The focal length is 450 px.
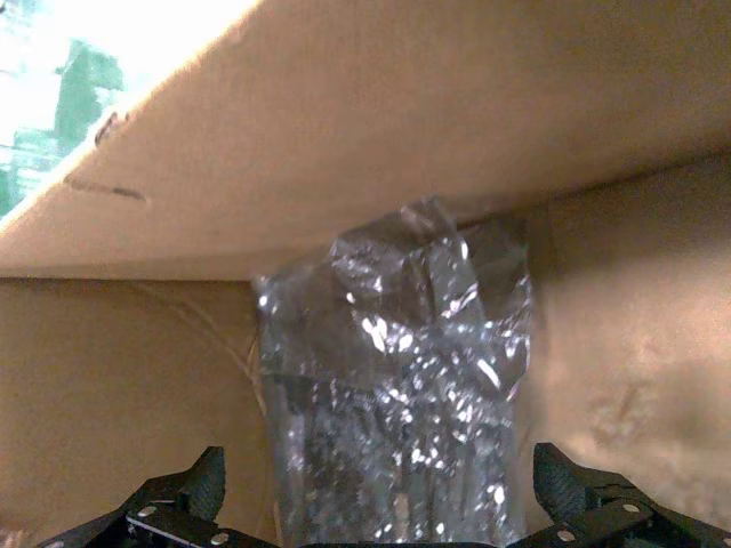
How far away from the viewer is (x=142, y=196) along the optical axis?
0.431ft

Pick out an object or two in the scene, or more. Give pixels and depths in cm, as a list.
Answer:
- bagged card (393, 389): 22.7 cm

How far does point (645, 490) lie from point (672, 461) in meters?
0.015

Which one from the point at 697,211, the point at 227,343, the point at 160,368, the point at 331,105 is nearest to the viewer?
the point at 331,105

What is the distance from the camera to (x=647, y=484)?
0.165 meters

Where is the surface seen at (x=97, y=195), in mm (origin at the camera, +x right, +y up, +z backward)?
(-75, 22, -127)

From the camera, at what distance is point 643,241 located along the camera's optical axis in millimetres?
170

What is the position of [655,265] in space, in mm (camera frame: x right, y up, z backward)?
(110, 2, -167)

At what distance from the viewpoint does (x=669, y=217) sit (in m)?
0.165

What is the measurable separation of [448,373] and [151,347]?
5.94 inches

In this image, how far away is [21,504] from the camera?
0.179 meters

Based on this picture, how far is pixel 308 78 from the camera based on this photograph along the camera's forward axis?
85 millimetres

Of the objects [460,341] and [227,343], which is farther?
[227,343]

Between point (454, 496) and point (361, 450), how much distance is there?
2.05 inches

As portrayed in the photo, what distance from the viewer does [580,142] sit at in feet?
0.437

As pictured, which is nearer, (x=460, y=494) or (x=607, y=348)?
(x=607, y=348)

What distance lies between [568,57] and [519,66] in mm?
10

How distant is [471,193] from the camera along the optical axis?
0.169 meters
